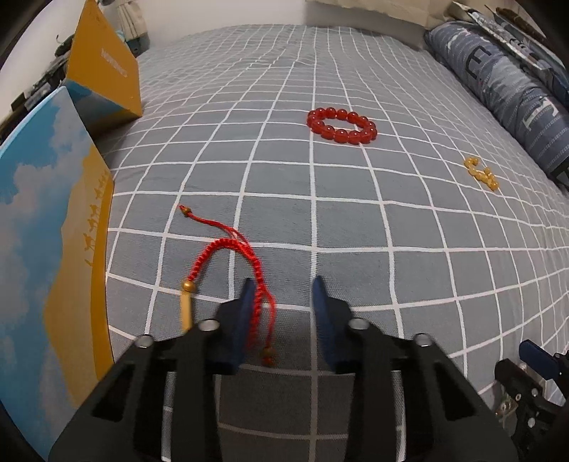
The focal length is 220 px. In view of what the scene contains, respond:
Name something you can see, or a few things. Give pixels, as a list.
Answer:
- blue patterned pillow (505, 81)
- red braided cord bracelet (246, 263)
- open yellow box (102, 70)
- yellow bead bracelet (481, 173)
- red bead bracelet (341, 124)
- blue-and-yellow box lid (53, 230)

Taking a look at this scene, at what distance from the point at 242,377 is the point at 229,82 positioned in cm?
41.6

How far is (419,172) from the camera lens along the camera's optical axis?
0.170 meters

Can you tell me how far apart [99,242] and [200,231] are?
0.292 feet

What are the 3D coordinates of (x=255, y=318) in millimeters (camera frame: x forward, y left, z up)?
(110, 15, -46)

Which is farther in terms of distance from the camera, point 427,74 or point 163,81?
point 427,74

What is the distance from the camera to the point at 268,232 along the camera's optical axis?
5.34 inches

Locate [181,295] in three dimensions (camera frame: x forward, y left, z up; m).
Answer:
(0.114, 0.059, -0.037)

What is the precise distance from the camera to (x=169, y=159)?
18.1 centimetres

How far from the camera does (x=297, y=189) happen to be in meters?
0.155

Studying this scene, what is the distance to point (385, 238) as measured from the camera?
13.2cm

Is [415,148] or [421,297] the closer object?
[421,297]

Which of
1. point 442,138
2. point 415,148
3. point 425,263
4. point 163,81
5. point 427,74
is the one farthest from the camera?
point 427,74

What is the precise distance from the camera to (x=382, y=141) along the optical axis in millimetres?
198

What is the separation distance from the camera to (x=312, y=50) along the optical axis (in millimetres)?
497

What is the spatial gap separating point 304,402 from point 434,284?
0.345 ft

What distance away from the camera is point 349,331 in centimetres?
7.3

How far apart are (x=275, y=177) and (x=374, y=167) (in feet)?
0.282
